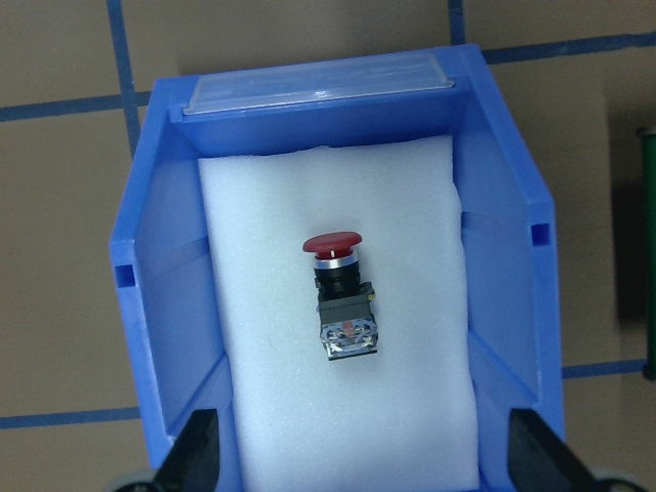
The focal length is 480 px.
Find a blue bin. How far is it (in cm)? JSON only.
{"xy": [426, 92], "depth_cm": 27.4}
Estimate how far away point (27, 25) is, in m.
0.336
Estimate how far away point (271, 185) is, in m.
0.320
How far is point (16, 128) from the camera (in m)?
0.346
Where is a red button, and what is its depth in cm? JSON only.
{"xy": [333, 245], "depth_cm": 28.8}
